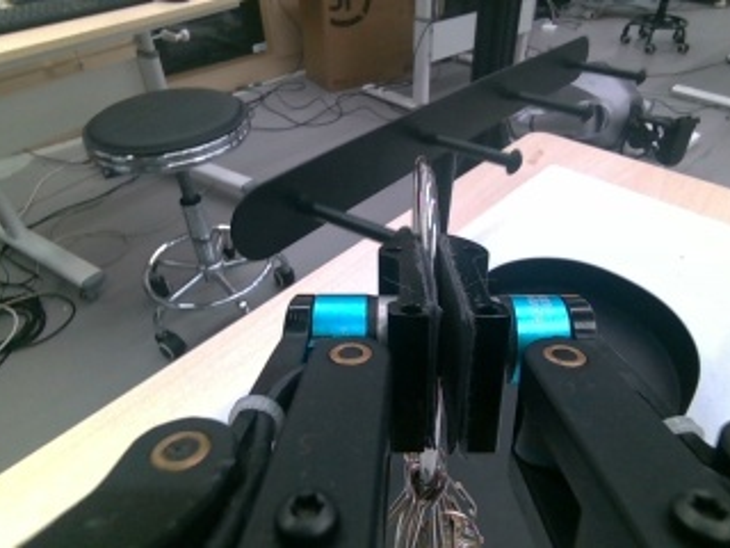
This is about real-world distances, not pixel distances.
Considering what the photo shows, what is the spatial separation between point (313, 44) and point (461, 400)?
8.513 ft

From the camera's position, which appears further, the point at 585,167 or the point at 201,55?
the point at 201,55

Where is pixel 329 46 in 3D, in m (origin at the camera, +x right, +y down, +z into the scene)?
(-0.163, -1.056, 2.305)

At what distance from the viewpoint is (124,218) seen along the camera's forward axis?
1647mm

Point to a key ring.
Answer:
(423, 206)

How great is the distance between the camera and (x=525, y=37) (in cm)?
253.3

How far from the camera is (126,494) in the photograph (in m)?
0.052

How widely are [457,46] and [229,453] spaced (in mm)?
2308

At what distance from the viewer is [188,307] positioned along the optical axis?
1230 millimetres

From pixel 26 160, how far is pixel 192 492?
2.363m

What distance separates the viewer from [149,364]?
1.174m

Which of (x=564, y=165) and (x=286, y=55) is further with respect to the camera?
(x=286, y=55)

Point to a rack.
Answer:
(404, 160)

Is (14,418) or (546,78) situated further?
(14,418)

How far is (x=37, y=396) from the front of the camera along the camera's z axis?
3.664ft

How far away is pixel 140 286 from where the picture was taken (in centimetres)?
138.0

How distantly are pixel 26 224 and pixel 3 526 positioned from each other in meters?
1.656

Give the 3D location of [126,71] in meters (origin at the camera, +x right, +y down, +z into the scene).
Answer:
(-0.729, -0.619, 1.539)

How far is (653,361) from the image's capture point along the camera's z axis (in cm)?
32.9
